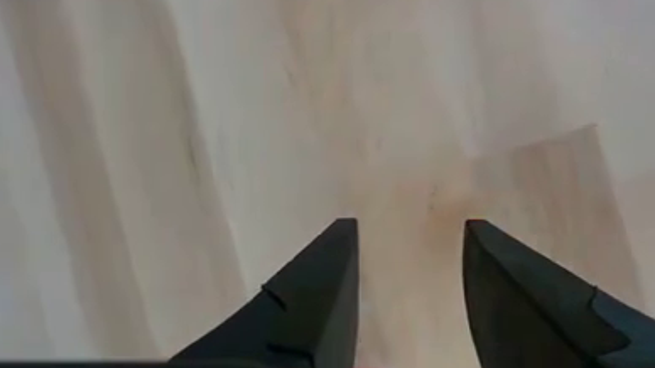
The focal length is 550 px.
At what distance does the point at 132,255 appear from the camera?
0.221 meters

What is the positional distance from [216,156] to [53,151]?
0.071 meters

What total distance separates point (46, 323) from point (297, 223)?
0.377 ft

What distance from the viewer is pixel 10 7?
0.230 meters

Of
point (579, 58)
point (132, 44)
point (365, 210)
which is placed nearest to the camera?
point (579, 58)

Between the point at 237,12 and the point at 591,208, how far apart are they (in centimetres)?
14.2

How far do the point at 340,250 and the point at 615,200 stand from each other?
0.122 metres

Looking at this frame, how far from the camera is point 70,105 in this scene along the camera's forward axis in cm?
22.5

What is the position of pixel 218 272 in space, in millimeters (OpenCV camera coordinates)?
(-40, 33, 211)

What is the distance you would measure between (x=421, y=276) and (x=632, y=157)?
79mm

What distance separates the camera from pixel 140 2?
214 mm

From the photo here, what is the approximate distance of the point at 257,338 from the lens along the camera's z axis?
64 millimetres

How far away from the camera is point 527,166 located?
7.02 inches

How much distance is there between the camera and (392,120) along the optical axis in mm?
190

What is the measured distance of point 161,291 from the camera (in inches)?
8.60

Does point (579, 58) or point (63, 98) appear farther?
point (63, 98)

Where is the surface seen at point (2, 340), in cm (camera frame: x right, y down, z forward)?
(-13.3, 6.4, 23.9)

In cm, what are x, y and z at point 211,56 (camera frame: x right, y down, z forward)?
(-4.3, -4.8, 20.8)

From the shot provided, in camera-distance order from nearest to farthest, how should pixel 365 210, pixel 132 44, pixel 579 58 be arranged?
pixel 579 58 → pixel 365 210 → pixel 132 44

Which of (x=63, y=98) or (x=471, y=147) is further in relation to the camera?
(x=63, y=98)

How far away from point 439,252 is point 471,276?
0.092 m

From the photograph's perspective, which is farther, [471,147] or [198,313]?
[198,313]

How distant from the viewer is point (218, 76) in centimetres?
20.7
